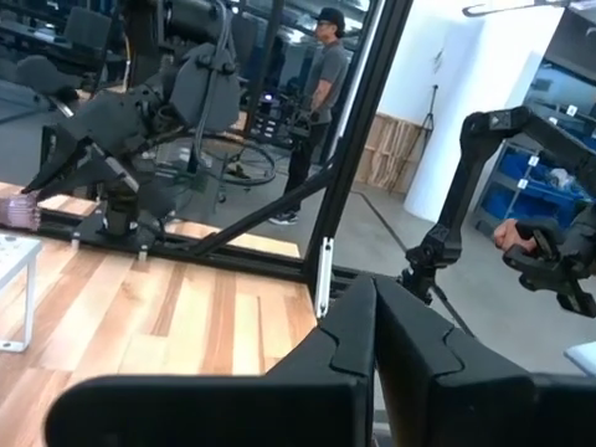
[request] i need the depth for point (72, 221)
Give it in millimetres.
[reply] 789 mm
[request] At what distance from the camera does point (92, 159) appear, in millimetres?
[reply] 431 mm
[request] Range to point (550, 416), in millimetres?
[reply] 33 mm
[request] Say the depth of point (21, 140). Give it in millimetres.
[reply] 3319 mm
